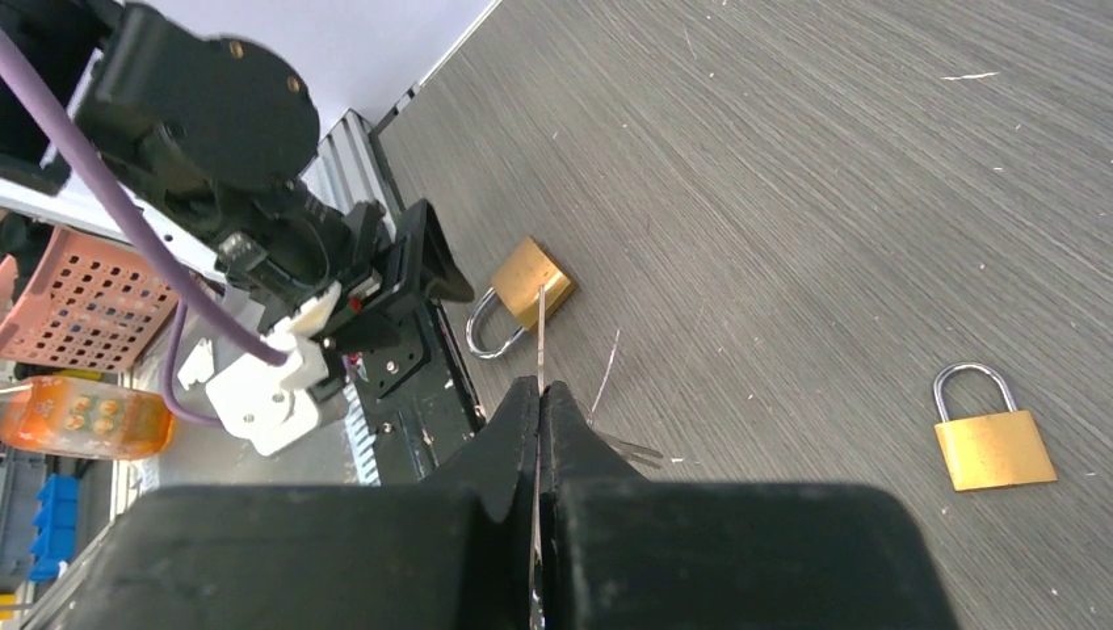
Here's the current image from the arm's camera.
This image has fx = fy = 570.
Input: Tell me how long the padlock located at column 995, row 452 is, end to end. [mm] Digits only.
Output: 59
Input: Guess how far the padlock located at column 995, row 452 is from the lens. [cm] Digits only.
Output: 24.6
